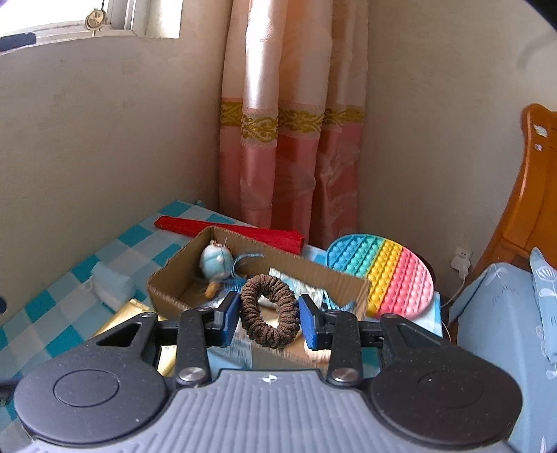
Is distance camera to the surface at 358,27 smaller than 350 mm?
a) Yes
b) No
b

What distance is there between the surface at 75,146 and the surface at 358,27?
a) 828 mm
b) 496 mm
c) 1382 mm
a

Estimate the extra distance from the camera to the surface at 440,175 compared with the surface at 339,334.
a) 1085 mm
b) 761 mm
b

What's the depth of the surface at 75,146 in this frame?
a) 413 mm
b) 291 mm
b

Of the surface at 57,234 and the surface at 276,366, which one is farther from the camera?
a) the surface at 57,234
b) the surface at 276,366
a

Find the distance between the surface at 443,147 and the camera.
a) 420 mm
b) 225 mm
c) 783 mm
d) 121 mm
c

